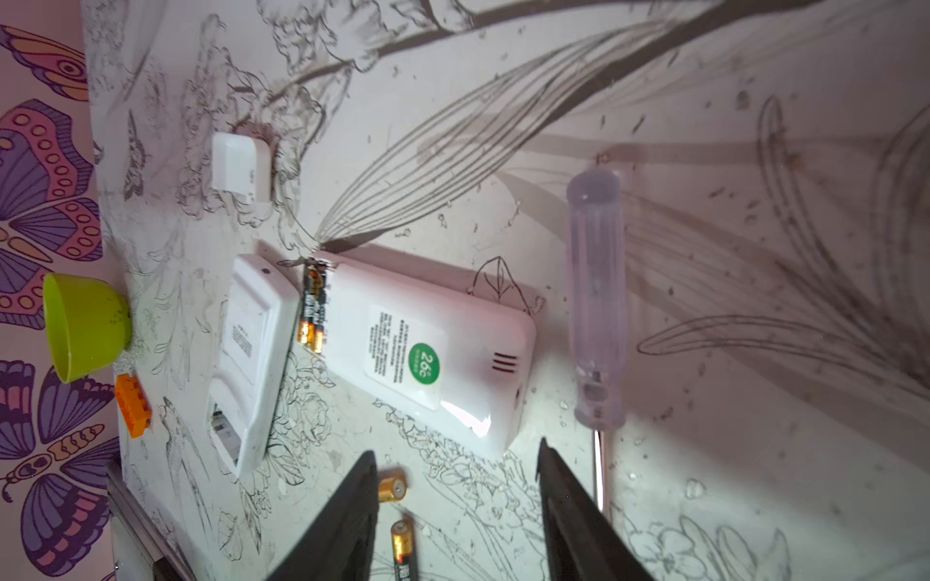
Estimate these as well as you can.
If I pad the canvas so the green bowl @ x=85, y=327 ends up centred, which side needs the extra padding, left or right?
Left.
Is it true that the green bowl @ x=85, y=327 is anywhere but the left half of the image?
No.
